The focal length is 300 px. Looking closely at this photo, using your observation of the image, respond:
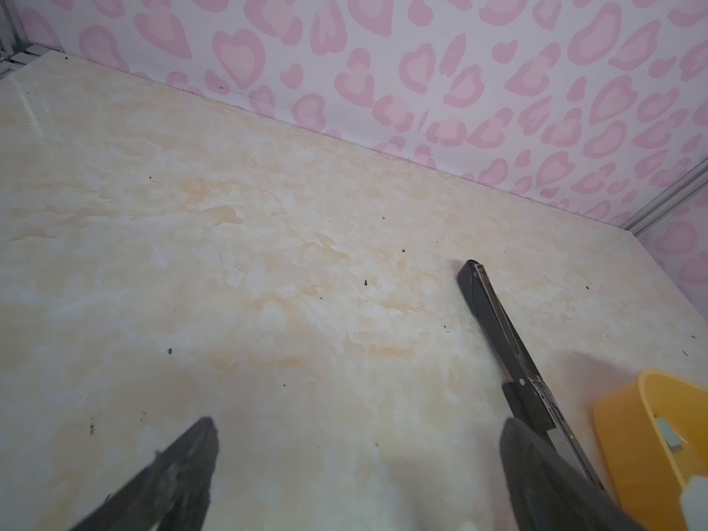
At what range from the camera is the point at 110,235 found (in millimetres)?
269

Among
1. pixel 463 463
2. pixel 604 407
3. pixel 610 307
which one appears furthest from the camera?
pixel 610 307

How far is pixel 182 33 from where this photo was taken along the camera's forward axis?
0.42 m

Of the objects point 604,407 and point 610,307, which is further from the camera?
point 610,307

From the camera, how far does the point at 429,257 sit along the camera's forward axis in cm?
39.5

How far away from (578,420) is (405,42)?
50.7 cm

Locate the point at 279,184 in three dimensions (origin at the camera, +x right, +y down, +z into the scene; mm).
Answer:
(-96, -98, 385)

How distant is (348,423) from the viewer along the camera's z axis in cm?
23.9

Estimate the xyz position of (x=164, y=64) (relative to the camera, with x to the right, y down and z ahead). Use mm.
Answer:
(-283, -281, 444)

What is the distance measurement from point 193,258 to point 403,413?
234 mm

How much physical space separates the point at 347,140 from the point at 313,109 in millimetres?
78

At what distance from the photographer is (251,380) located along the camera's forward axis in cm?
23.5

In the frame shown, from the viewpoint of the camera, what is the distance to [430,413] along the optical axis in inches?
10.52

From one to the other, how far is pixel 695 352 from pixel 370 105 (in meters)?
0.65

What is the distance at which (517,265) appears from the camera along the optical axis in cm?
45.3

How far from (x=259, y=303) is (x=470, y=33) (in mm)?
464

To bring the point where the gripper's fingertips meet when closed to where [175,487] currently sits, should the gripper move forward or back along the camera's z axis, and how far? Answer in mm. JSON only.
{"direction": "back", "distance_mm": 20}

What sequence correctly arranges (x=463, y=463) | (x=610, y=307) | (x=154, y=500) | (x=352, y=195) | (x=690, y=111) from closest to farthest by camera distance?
(x=154, y=500)
(x=463, y=463)
(x=352, y=195)
(x=610, y=307)
(x=690, y=111)

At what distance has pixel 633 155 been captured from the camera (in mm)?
587

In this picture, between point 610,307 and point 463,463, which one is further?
point 610,307

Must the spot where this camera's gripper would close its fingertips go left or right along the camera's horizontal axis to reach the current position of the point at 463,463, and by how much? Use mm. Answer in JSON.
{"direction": "right", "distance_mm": 92}

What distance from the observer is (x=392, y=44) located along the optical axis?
0.44 m

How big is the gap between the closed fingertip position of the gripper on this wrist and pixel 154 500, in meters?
0.05

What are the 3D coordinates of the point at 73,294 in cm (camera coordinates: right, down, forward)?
(-21.7, 2.1, 23.0)

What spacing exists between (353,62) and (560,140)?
412 millimetres

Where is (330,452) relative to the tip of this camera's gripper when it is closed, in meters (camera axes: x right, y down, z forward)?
(-0.018, 0.080, 0.129)

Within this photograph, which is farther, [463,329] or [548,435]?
[463,329]
